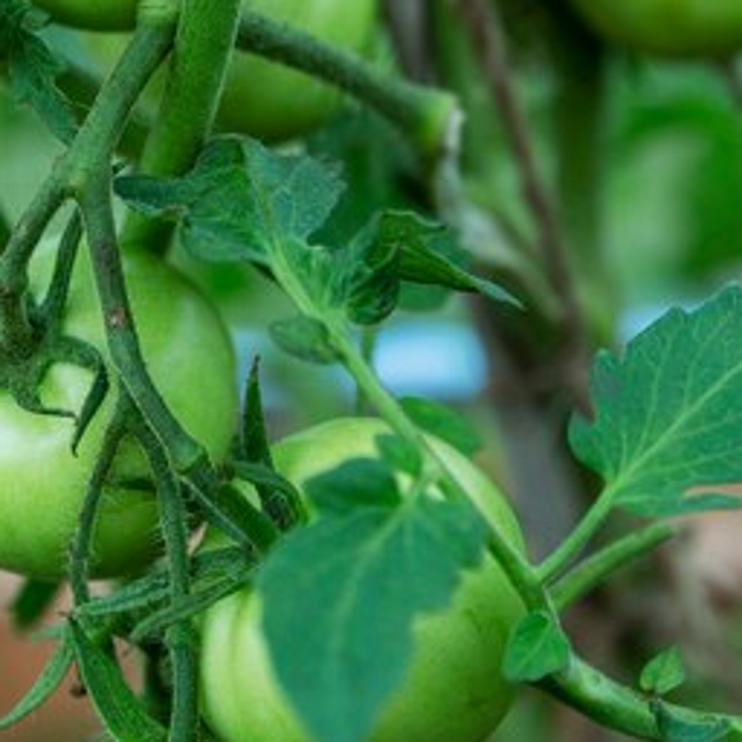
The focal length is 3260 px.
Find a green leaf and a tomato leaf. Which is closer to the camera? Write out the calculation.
Green leaf: pixel (360, 604), depth ≈ 45.2 cm
Tomato leaf: pixel (288, 227), depth ≈ 51.1 cm
Comparison: 45.2 < 51.1
Closer to the camera: green leaf
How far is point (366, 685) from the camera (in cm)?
44.2
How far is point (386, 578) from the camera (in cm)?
45.7
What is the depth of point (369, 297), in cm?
50.8
